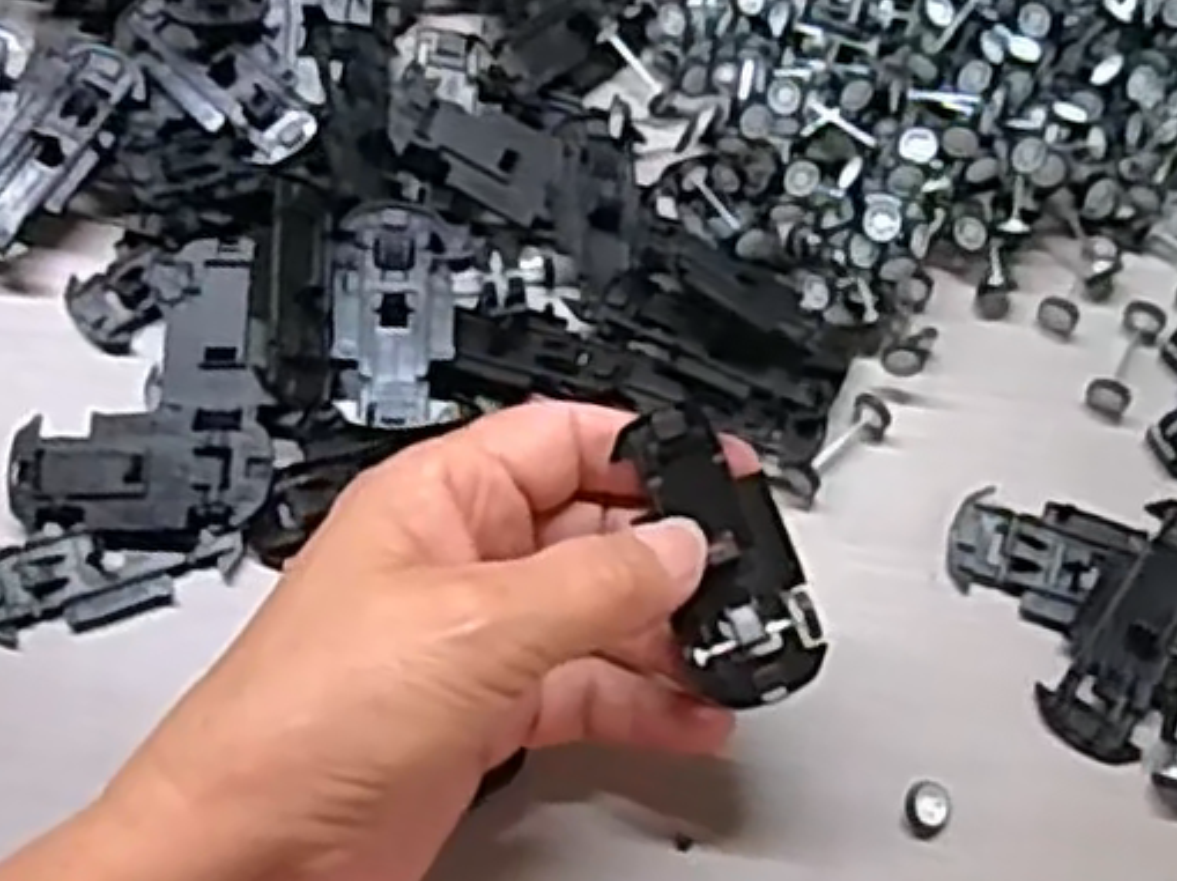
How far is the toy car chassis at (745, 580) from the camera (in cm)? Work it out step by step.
Opposite edges: (672, 405), (768, 705)
Real span ≈ 6.7 cm
Span in pixels = sqrt((768 - 672)^2 + (705 - 405)^2) = 315 px
Focal length ≈ 1520 px
Distance from the camera = focal length * real span / span in pixels = 1520 * 6.7 / 315 = 32.3 cm
